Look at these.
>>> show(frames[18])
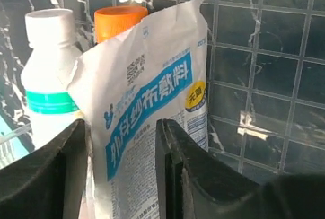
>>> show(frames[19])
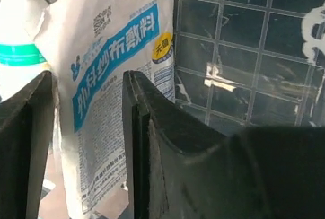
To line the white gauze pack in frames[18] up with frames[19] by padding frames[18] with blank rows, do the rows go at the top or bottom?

bottom

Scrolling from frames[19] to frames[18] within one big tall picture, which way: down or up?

up

